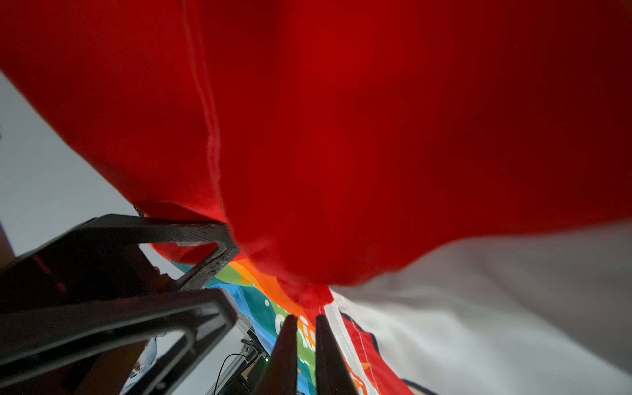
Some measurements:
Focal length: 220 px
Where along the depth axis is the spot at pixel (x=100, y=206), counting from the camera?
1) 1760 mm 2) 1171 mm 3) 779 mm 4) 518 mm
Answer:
4) 518 mm
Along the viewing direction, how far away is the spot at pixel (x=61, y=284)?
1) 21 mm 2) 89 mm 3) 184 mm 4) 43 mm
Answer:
2) 89 mm
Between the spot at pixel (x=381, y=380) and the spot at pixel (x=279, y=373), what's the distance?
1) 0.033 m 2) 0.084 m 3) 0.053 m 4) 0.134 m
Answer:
2) 0.084 m
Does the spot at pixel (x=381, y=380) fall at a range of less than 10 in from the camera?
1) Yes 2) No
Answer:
1) Yes
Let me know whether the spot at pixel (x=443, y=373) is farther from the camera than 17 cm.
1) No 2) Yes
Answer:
1) No
